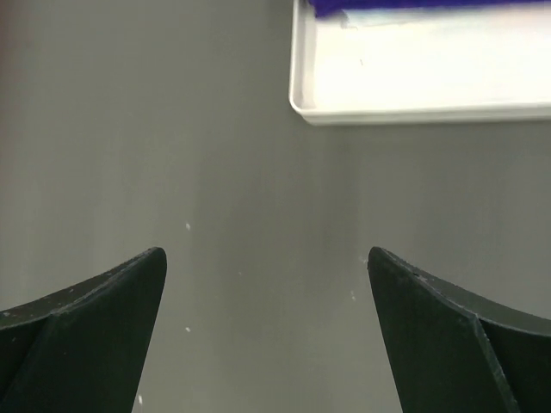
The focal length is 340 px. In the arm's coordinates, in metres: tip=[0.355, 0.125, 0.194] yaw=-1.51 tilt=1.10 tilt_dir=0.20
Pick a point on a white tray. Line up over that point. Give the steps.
White tray: pixel (467, 64)
Going straight down, the gripper lands at: (319, 268)
Gap right in the picture ≈ 0.137 m
Gap up in the picture ≈ 0.169 m
Picture right, in the arm's axes = (cos(yaw), sin(yaw)) = (cos(-1.51), sin(-1.51)) = (0.061, -0.998)
Picture up, in the arm's axes = (-sin(yaw), cos(yaw)) = (0.998, 0.061)
Move = gap right × picture right + gap up × picture up = 0.137 × (0.061, -0.998) + 0.169 × (0.998, 0.061) = (0.177, -0.126) m
Target = tip + move = (0.355, 0.125) + (0.177, -0.126) = (0.532, -0.001) m
Distance to move = √(0.177² + (-0.126)²) = 0.217 m
Already lined up (within 0.02 m)? 0.217 ≥ 0.02, so no
